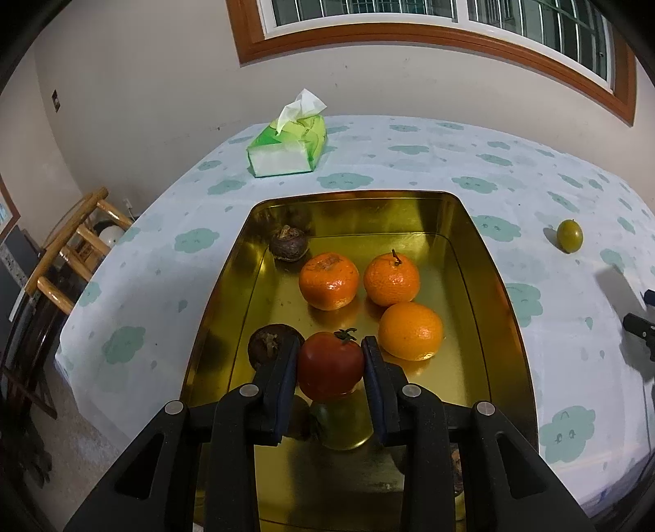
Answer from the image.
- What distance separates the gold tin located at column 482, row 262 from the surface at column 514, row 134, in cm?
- About 79.7 cm
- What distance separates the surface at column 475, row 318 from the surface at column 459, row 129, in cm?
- About 48.9 cm
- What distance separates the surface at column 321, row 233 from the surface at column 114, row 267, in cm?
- About 31.0 cm
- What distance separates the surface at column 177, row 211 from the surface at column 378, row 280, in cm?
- About 33.0 cm
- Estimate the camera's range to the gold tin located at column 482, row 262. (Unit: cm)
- About 14.6 cm
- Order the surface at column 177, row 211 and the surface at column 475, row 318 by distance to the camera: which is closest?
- The surface at column 475, row 318
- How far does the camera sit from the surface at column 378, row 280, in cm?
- About 16.3 cm
